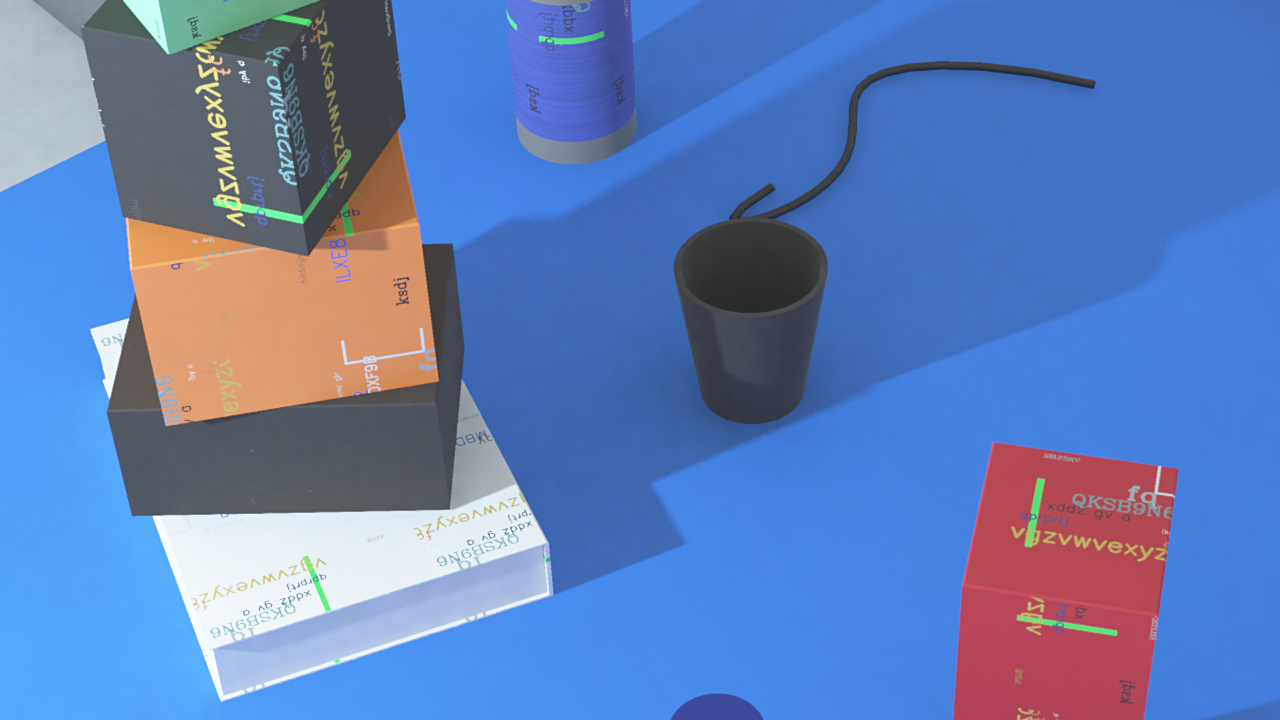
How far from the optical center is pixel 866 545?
3.792ft

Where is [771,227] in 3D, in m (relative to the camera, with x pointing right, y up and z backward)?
(0.062, 0.063, -1.208)

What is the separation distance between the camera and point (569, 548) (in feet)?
3.811

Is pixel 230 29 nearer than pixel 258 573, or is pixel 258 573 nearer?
pixel 230 29

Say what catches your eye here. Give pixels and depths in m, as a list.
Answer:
- box [248, 119]: 0.987 m

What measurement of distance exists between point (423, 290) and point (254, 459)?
11.7 centimetres

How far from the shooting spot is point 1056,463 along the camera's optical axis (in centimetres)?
91.6

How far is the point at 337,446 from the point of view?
1.108 meters

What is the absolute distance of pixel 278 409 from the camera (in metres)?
1.093

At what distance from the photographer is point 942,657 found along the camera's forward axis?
110.5 cm

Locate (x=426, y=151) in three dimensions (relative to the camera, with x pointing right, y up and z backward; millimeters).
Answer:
(-116, 113, -1385)

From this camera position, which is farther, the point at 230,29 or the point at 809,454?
the point at 809,454

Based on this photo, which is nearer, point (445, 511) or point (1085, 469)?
point (1085, 469)

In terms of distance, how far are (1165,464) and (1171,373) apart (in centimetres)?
6.3

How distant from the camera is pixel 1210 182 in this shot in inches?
52.74

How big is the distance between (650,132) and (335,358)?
360mm

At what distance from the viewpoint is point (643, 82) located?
142.4cm

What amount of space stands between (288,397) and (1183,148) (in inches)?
20.98
